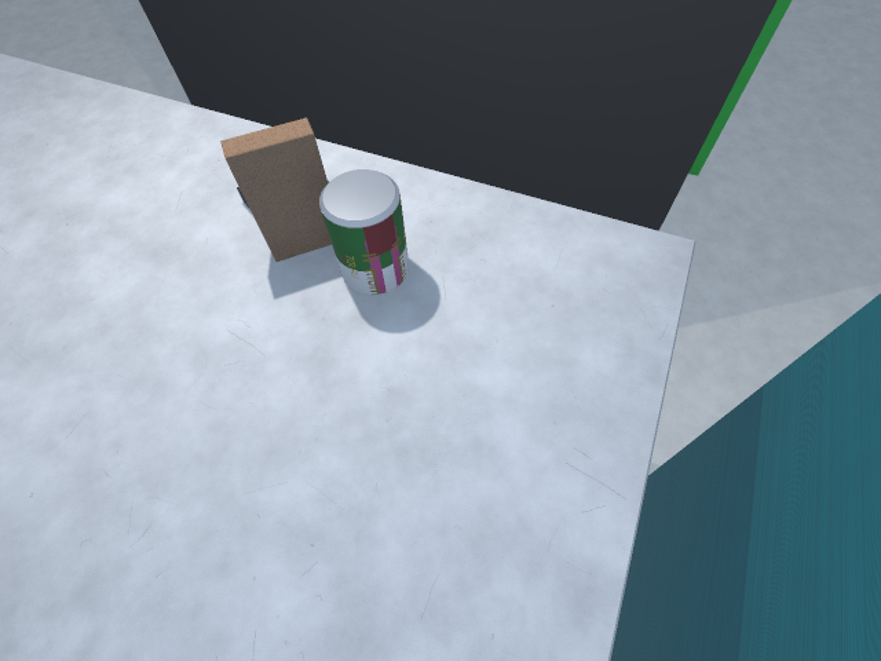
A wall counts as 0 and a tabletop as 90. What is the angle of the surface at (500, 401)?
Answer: 90 deg
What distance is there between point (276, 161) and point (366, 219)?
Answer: 11 centimeters
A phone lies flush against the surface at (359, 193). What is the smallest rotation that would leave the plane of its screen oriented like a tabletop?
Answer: 0 deg
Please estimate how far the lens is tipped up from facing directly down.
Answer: 31 deg
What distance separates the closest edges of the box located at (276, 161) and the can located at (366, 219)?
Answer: 2 centimeters
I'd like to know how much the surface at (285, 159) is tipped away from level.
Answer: 90 deg
